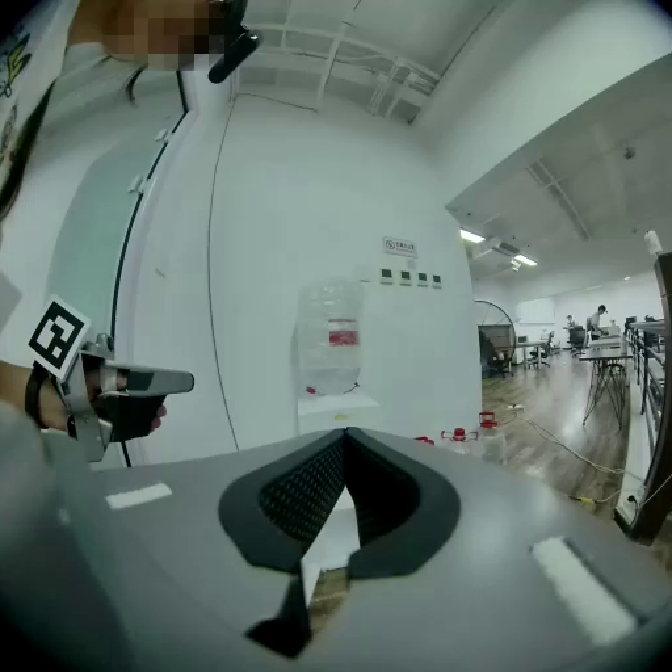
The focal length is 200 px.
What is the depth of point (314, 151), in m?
1.04
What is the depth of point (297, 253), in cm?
94.6
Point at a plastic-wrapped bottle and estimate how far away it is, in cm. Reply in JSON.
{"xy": [328, 305], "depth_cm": 72.0}
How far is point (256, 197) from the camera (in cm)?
89.4
